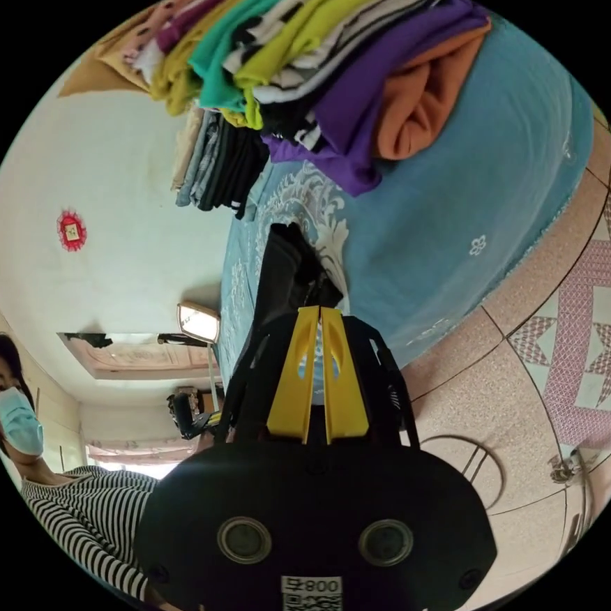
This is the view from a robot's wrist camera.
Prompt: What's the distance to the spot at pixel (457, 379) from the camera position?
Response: Depth: 26.2 inches.

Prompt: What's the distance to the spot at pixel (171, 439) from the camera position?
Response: Depth: 109.0 inches.

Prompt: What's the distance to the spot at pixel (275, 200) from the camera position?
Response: Depth: 21.7 inches.

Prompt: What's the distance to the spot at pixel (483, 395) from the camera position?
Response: Depth: 21.5 inches.

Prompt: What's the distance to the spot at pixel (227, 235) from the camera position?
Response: Depth: 52.4 inches.

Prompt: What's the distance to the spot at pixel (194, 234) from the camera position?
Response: Depth: 48.3 inches.

